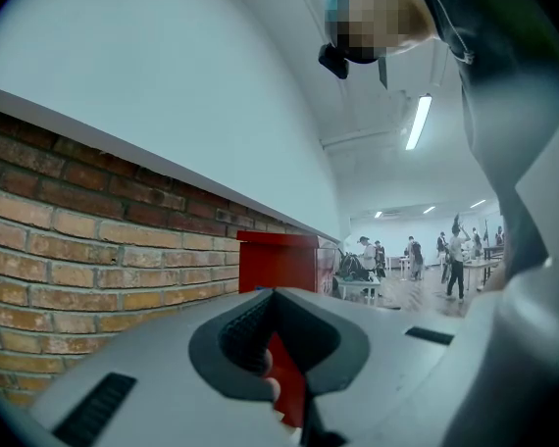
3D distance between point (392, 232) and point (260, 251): 521cm
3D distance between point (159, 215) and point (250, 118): 51cm
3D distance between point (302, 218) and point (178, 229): 78cm
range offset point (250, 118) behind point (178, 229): 12cm
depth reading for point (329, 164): 261cm
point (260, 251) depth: 32cm
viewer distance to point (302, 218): 103cm
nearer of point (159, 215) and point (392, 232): point (159, 215)
